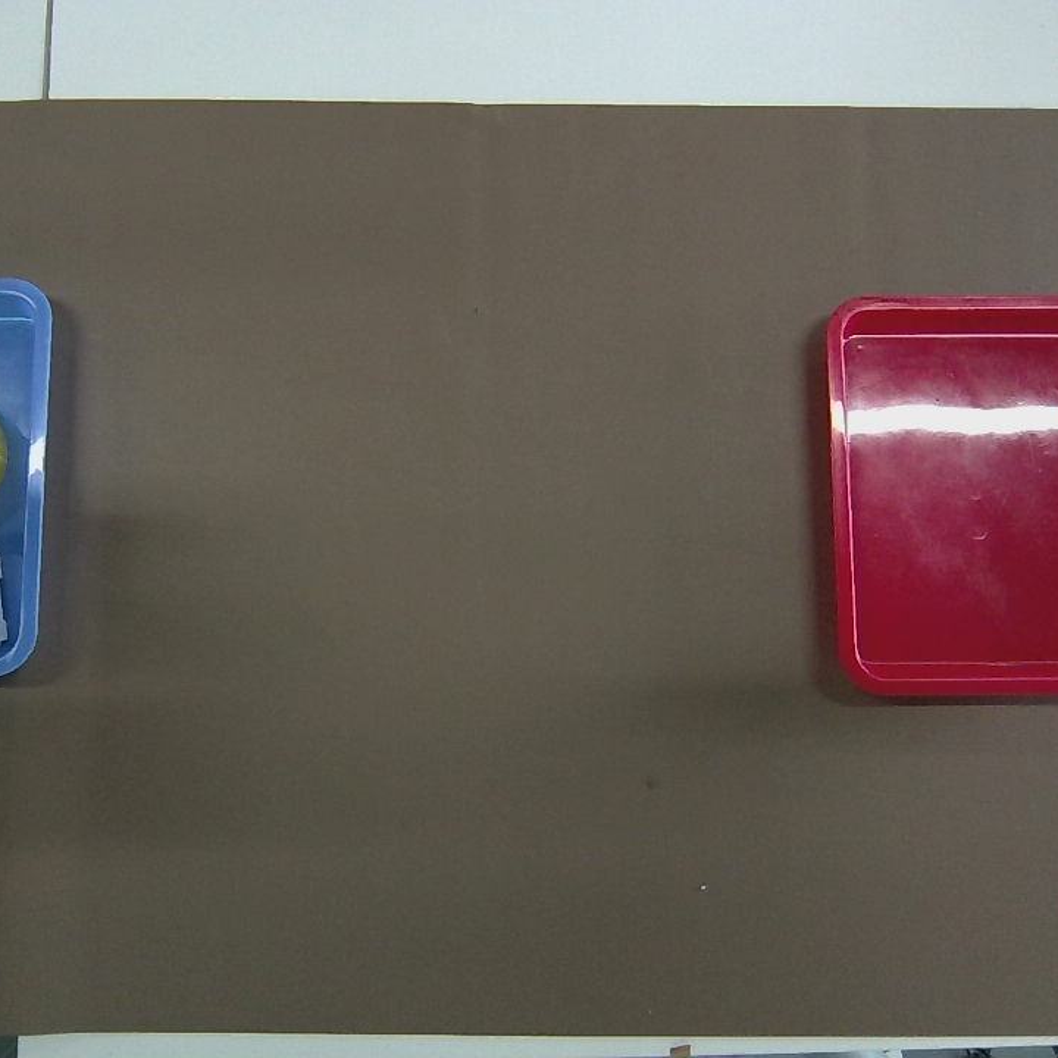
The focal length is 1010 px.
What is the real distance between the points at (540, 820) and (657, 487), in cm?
29.7
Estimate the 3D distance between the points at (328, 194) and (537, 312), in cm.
21.2
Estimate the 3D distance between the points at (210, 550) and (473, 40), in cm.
51.8
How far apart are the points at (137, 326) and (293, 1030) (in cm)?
60.4
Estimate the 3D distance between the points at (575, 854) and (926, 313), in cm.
54.1
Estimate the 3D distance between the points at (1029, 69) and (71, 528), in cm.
94.2
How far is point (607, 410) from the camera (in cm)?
87.0
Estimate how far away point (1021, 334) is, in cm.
86.9
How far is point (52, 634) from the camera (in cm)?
83.8
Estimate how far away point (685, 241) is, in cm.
88.3
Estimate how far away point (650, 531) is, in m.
0.854
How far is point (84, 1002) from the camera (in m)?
0.813
